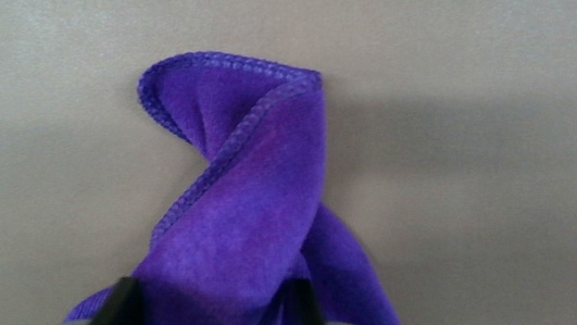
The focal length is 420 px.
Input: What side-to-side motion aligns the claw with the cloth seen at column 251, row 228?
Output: right 0.012 meters
